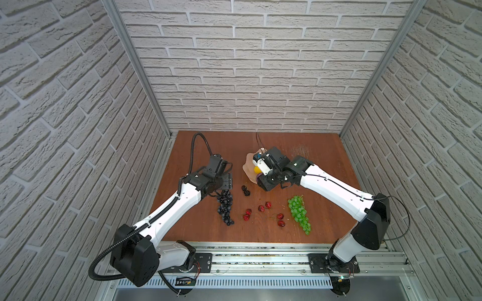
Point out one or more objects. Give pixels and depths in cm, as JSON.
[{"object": "green grape bunch", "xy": [296, 204], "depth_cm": 88.4}, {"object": "black cherry pair", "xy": [247, 193], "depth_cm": 94.4}]
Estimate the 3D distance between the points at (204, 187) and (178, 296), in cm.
46.7
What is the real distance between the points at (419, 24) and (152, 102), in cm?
130.0
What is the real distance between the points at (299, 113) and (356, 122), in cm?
35.8
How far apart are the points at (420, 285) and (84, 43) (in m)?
1.520
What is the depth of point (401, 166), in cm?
79.7
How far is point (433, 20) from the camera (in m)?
0.670
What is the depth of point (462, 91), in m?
0.569
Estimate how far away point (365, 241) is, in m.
0.479
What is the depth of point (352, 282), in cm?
72.0
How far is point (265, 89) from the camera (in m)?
1.037
